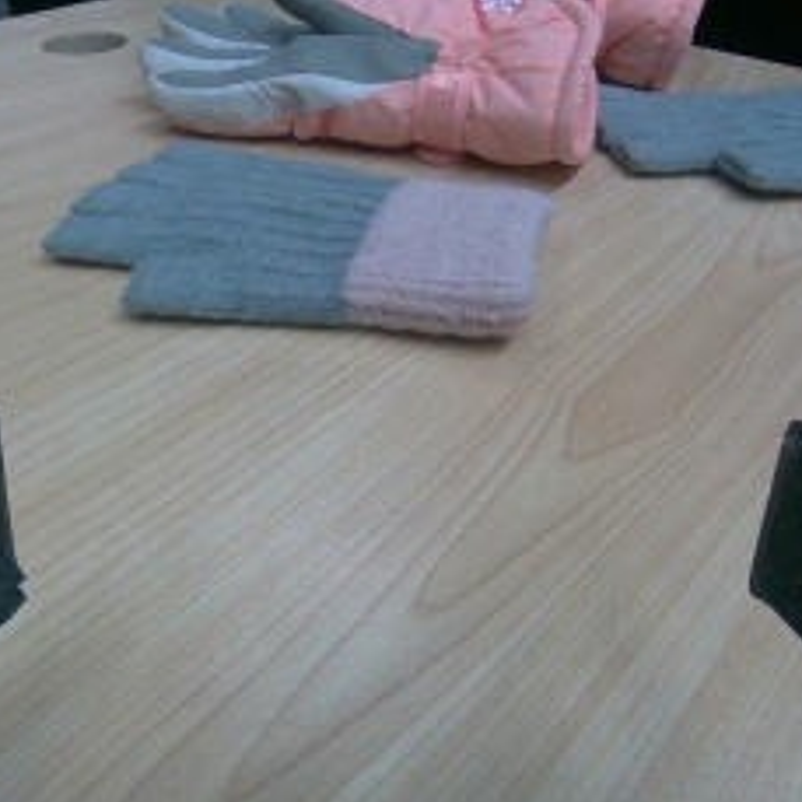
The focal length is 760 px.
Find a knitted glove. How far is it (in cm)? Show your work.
Location: (257, 239)
Edge pixels: (63, 220), (533, 262)
Size in pixels = sqrt((533 - 63)**2 + (262 - 220)**2) = 472 px
Physical size ~ 15.5 cm
Distance = focal length * physical size / size in pixels = 760 * 15.5 / 472 = 25.0 cm
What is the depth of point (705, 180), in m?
0.306
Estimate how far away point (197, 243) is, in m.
0.244
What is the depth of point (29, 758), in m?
0.127
